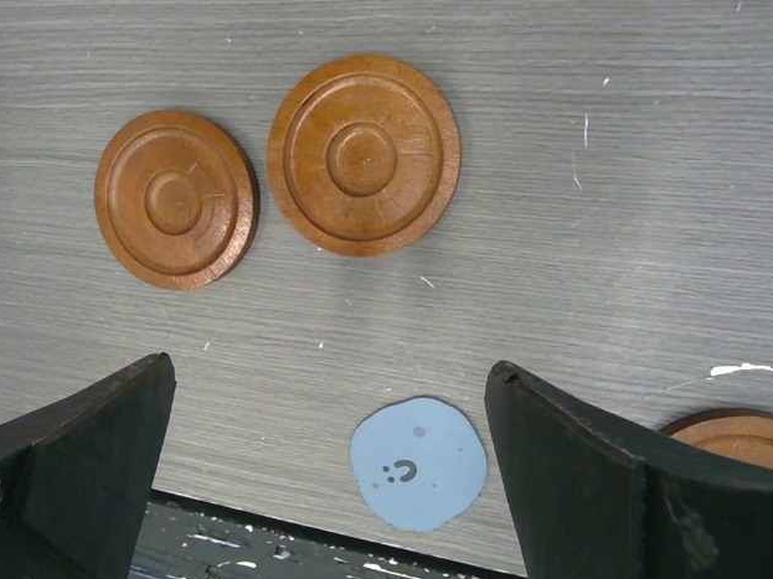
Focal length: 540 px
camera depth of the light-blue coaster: 331 mm
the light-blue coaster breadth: 83 mm
